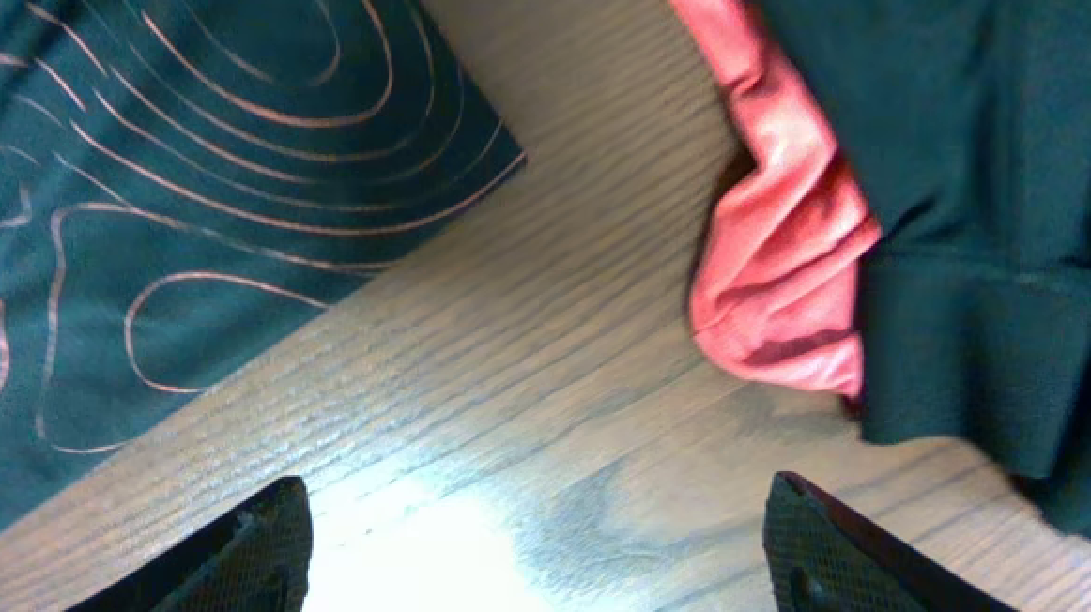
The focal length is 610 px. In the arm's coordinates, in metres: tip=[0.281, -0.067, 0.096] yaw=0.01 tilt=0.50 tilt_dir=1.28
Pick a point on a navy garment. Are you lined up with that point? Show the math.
Navy garment: at (224, 132)
Spot straight below the gripper: (483, 421)
Error right in the image ≈ -0.082 m
Error up in the image ≈ 0.092 m
Image right, in the arm's axes = (cos(yaw), sin(yaw)) = (cos(0.01), sin(0.01)) = (1.000, 0.010)
Image up, in the arm's axes = (-sin(yaw), cos(yaw)) = (-0.010, 1.000)
Move = error right * image right + error up * image up = -0.082 * (1.000, 0.010) + 0.092 * (-0.010, 1.000) = (-0.083, 0.091) m
Goal = tip + move = (0.281, -0.067) + (-0.083, 0.091) = (0.198, 0.024) m
Distance to move = sqrt((-0.083)^2 + 0.091^2) = 0.123 m
Lined up (within 0.02 m)? 0.123 >= 0.02, so no
